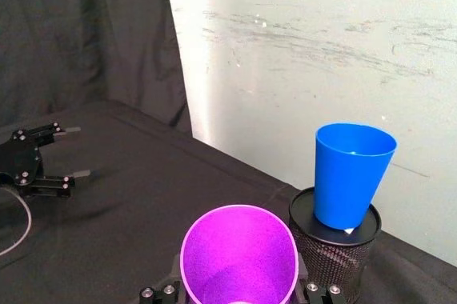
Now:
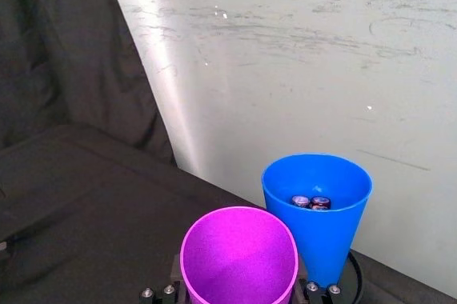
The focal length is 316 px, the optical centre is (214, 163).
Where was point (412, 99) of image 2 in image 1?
[421, 113]
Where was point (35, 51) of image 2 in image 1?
[90, 31]
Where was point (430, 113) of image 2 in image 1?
[435, 126]
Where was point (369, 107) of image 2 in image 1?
[383, 117]
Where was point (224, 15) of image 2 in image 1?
[263, 24]
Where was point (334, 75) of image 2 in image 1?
[355, 86]
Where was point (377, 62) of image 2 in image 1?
[395, 79]
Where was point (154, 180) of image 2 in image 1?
[191, 154]
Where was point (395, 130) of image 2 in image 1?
[403, 139]
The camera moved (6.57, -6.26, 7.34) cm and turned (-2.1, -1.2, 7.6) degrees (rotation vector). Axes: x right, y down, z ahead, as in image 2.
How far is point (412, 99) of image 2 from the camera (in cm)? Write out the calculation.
In image 1: (421, 113)
Lens distortion: small
Without the rotation = (421, 113) rotated by (2.1, 1.2, -7.6) degrees = (423, 72)
Disparity in y = 72 - 99 = -27 px
Pixels from centre = 72 - 163 = -91 px
Depth = (focal length * move down - pixels from centre * move ahead) / disparity = (316 * (-6.26) - (-91) * 7.34) / (-27) = (-1978.16 - (-667.94)) / (-27) = -1310.22 / (-27) = 48.5 cm
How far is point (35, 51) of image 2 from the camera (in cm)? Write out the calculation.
In image 1: (90, 31)
Lens distortion: small
Without the rotation = (90, 31) rotated by (2.1, 1.2, -7.6) degrees = (79, 36)
Disparity in x = 79 - 35 = 44 px
Pixels from centre = 79 - 214 = -135 px
Depth = (focal length * move right - pixels from centre * move ahead) / disparity = (316 * 6.57 - (-135) * 7.34) / 44 = (2076.12 - (-990.9)) / 44 = 3067.02 / 44 = 69.7 cm
